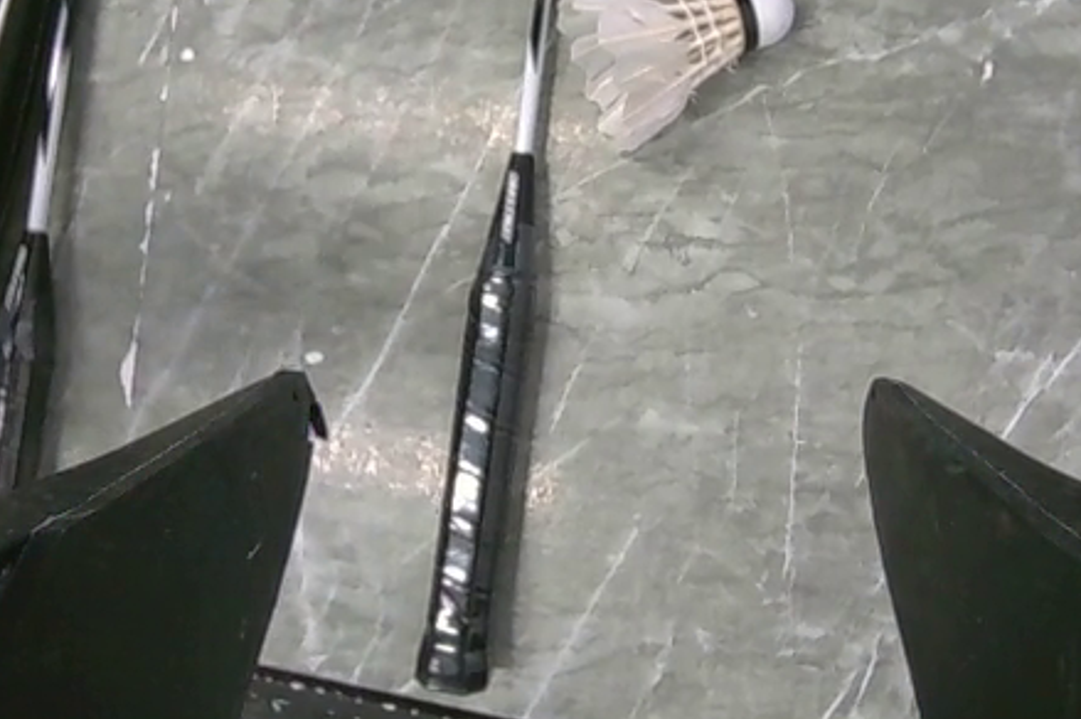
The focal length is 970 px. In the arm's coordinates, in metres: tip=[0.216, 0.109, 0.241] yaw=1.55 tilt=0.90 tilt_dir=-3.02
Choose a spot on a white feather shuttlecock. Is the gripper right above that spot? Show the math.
White feather shuttlecock: pixel (651, 43)
Spot straight below the gripper: (718, 333)
Offset right in the image ≈ -0.018 m
Offset up in the image ≈ 0.102 m
Image right, in the arm's axes = (cos(yaw), sin(yaw)) = (cos(1.55), sin(1.55)) = (0.021, 1.000)
Image up, in the arm's axes = (-sin(yaw), cos(yaw)) = (-1.000, 0.021)
Move = offset right × image right + offset up × image up = -0.018 × (0.021, 1.000) + 0.102 × (-1.000, 0.021) = (-0.102, -0.016) m
New position = tip + move = (0.216, 0.109) + (-0.102, -0.016) = (0.114, 0.093) m
Length of the move = √((-0.102)² + (-0.016)²) = 0.103 m
Lined up (within 0.02 m)? 0.103 ≥ 0.02, so no
